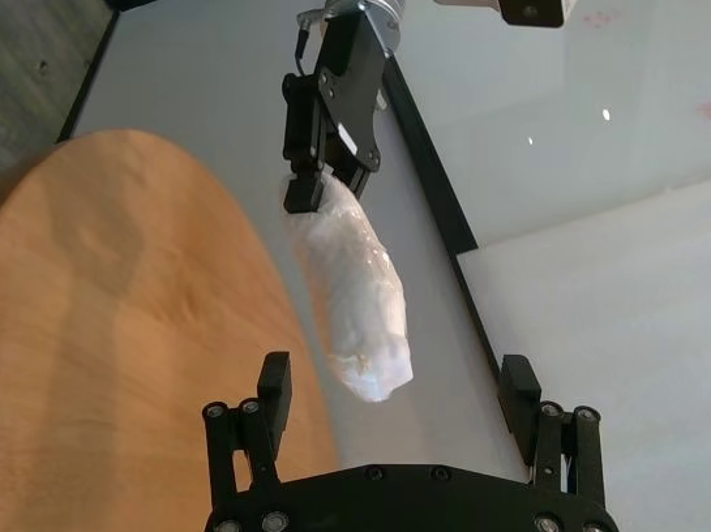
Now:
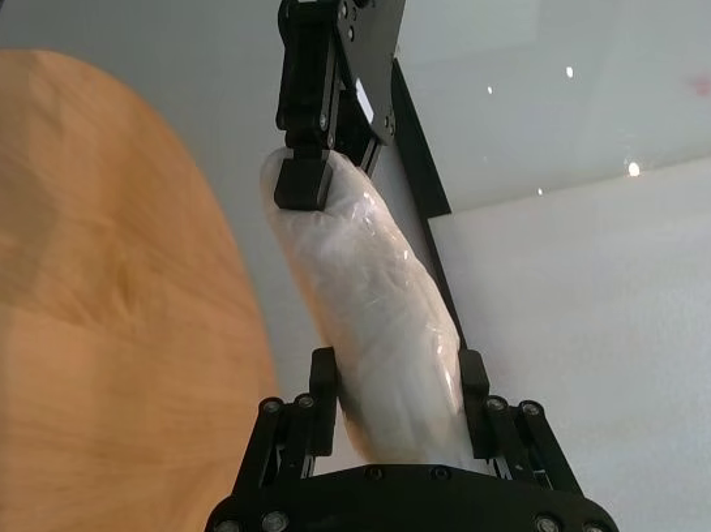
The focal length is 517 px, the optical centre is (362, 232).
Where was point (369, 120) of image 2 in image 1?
[354, 152]
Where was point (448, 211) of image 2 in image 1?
[475, 247]
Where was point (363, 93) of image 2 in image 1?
[345, 133]
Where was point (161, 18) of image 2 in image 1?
[214, 105]
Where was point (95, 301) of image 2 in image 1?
[171, 307]
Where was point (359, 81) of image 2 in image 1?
[341, 125]
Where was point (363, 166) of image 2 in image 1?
[352, 186]
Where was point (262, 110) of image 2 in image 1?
hidden
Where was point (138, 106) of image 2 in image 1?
[197, 168]
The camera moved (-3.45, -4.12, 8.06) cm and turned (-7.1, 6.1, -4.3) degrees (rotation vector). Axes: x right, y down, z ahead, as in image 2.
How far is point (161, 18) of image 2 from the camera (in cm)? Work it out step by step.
Match in image 1: (214, 105)
Lens distortion: small
With the camera's turn undone = (214, 105) rotated by (7.1, -6.1, 4.3) degrees = (158, 14)
Shift in y = 14 - 18 = -4 px, too small to triangulate
Depth by eye ≈ 127.4 cm
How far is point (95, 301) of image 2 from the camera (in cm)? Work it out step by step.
Match in image 1: (171, 307)
Lens distortion: small
With the camera's turn undone = (171, 307) rotated by (7.1, -6.1, 4.3) degrees = (105, 227)
Shift in y = 227 - 301 = -74 px
Pixels from centre = 227 - 232 = -5 px
Depth = (focal length · move down - pixels from centre · move ahead) / shift = (517 · (-4.12) - (-5) · 8.06) / (-74) = (-2130.04 - (-40.3)) / (-74) = -2089.74 / (-74) = 28.2 cm
